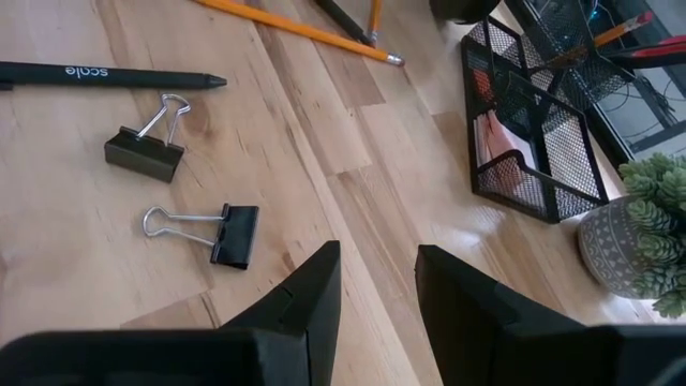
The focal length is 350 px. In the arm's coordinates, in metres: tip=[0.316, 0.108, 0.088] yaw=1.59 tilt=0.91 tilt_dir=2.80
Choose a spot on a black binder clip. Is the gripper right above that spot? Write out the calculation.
Black binder clip: at (232, 245)
Where the gripper would land: (290, 301)
Gap right in the picture ≈ -0.038 m
Gap up in the picture ≈ 0.025 m
Picture right, in the arm's axes = (cos(yaw), sin(yaw)) = (cos(1.59), sin(1.59)) = (-0.019, 1.000)
Picture up, in the arm's axes = (-sin(yaw), cos(yaw)) = (-1.000, -0.019)
Move = gap right · picture right + gap up · picture up = -0.038 · (-0.019, 1.000) + 0.025 · (-1.000, -0.019) = (-0.024, -0.038) m
New position = tip + move = (0.316, 0.108) + (-0.024, -0.038) = (0.292, 0.070) m
Distance to move = √((-0.024)² + (-0.038)²) = 0.045 m
Lined up (within 0.02 m)? 0.045 ≥ 0.02, so no
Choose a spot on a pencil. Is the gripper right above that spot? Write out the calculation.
Pencil: at (261, 15)
Where the gripper would land: (290, 301)
Gap right in the picture ≈ -0.044 m
Gap up in the picture ≈ 0.203 m
Picture right, in the arm's axes = (cos(yaw), sin(yaw)) = (cos(1.59), sin(1.59)) = (-0.019, 1.000)
Picture up, in the arm's axes = (-sin(yaw), cos(yaw)) = (-1.000, -0.019)
Move = gap right · picture right + gap up · picture up = -0.044 · (-0.019, 1.000) + 0.203 · (-1.000, -0.019) = (-0.202, -0.048) m
New position = tip + move = (0.316, 0.108) + (-0.202, -0.048) = (0.114, 0.060) m
Distance to move = √((-0.202)² + (-0.048)²) = 0.208 m
Lined up (within 0.02 m)? 0.208 ≥ 0.02, so no
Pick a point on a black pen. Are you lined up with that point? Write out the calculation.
Black pen: at (17, 73)
Where the gripper would land: (290, 301)
Gap right in the picture ≈ -0.150 m
Gap up in the picture ≈ 0.093 m
Picture right, in the arm's axes = (cos(yaw), sin(yaw)) = (cos(1.59), sin(1.59)) = (-0.019, 1.000)
Picture up, in the arm's axes = (-sin(yaw), cos(yaw)) = (-1.000, -0.019)
Move = gap right · picture right + gap up · picture up = -0.150 · (-0.019, 1.000) + 0.093 · (-1.000, -0.019) = (-0.090, -0.152) m
New position = tip + move = (0.316, 0.108) + (-0.090, -0.152) = (0.226, -0.044) m
Distance to move = √((-0.090)² + (-0.152)²) = 0.177 m
Lined up (within 0.02 m)? 0.177 ≥ 0.02, so no
